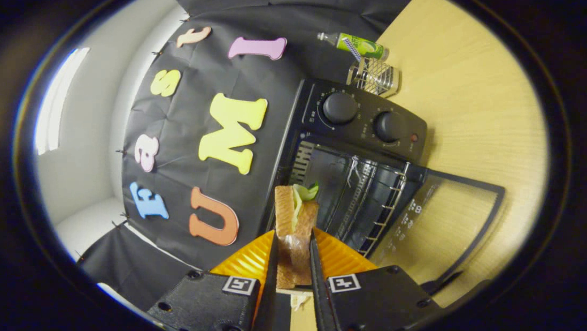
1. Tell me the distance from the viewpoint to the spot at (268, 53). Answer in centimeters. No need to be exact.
64 cm.
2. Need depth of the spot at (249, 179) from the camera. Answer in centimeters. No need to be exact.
71 cm.
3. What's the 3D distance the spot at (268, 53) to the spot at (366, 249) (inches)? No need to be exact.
35 in.
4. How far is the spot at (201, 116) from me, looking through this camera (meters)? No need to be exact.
0.76 m.
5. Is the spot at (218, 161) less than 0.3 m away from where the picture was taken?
No.
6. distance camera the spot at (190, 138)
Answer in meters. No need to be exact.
0.77 m.
